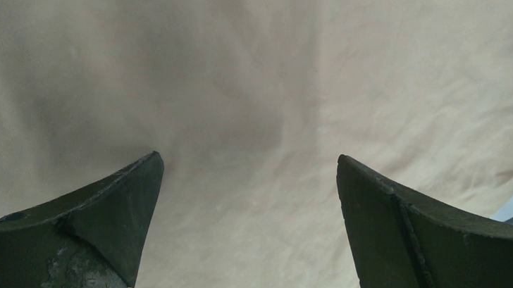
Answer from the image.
1. In this image, how far are the gripper's fingertips from the tan fabric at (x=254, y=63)?
Options: 53 millimetres | 83 millimetres
53 millimetres
